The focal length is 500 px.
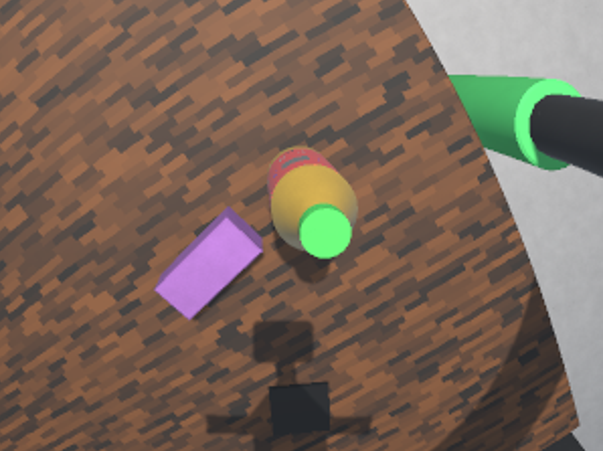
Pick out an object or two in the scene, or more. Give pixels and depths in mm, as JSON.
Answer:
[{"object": "tile", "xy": [300, 407], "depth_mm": 520}, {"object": "bottle", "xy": [306, 195], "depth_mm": 315}, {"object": "block", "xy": [209, 263], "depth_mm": 427}]

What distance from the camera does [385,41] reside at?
0.428 m

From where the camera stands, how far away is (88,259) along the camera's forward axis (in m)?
0.458

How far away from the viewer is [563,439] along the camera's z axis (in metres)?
1.547

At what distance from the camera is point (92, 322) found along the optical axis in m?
0.476

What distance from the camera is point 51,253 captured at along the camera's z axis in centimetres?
45.2

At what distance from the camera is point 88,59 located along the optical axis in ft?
1.334

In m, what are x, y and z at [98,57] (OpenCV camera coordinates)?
(-0.176, -0.154, 0.407)

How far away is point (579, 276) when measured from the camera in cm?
148.2

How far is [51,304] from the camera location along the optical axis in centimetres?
46.6
